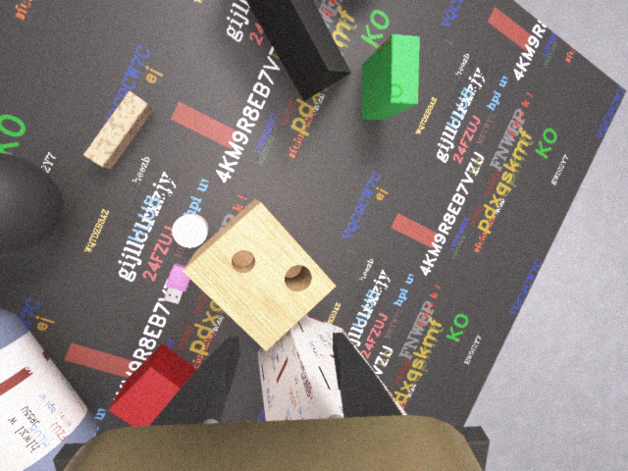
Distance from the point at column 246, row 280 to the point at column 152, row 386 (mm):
112 millimeters
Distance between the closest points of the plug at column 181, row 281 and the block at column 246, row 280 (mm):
11 millimeters
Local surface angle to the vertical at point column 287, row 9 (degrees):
0 degrees
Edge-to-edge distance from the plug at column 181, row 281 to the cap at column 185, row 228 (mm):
18 millimeters
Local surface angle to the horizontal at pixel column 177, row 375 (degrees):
90 degrees
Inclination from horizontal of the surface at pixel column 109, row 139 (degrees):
0 degrees
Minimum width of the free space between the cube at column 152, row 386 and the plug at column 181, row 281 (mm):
37 millimeters
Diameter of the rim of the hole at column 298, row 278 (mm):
19 millimeters
